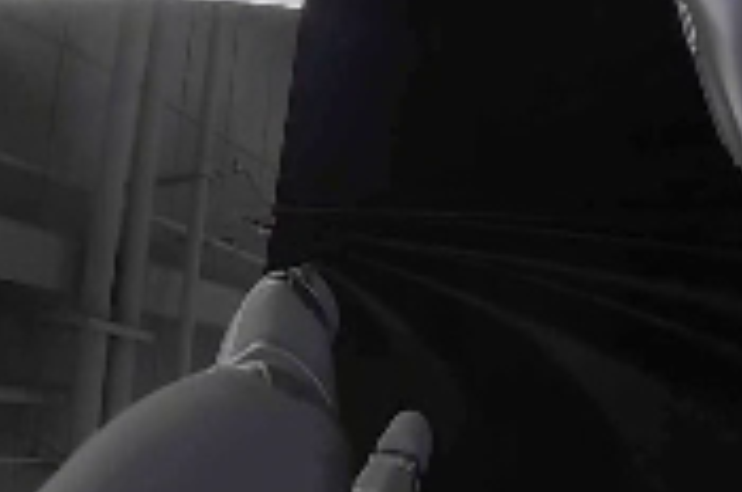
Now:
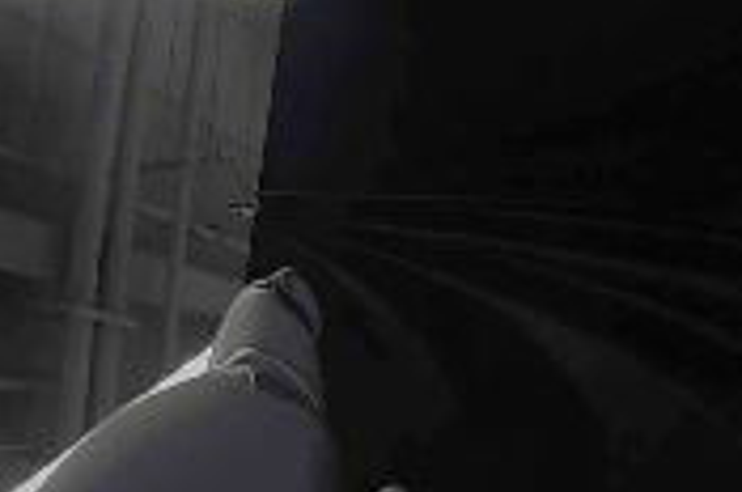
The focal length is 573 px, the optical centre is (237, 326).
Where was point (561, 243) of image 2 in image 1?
[581, 261]
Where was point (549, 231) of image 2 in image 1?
[568, 248]
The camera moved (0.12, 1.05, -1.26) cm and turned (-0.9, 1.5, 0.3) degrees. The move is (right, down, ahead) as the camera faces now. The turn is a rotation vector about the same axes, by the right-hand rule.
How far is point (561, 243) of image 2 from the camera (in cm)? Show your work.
Same point in image 1: (581, 261)
Lens distortion: too large to triangulate
Estimated depth ~ 98.9 cm
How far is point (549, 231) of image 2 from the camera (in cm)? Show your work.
Same point in image 1: (568, 248)
Lens distortion: too large to triangulate
Estimated depth ~ 101.5 cm
